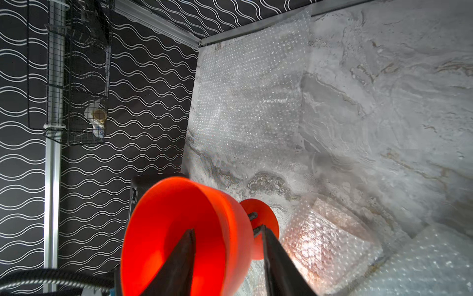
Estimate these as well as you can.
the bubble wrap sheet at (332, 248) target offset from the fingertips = right: 16.6cm, down: 17.3cm and forward: 11.1cm
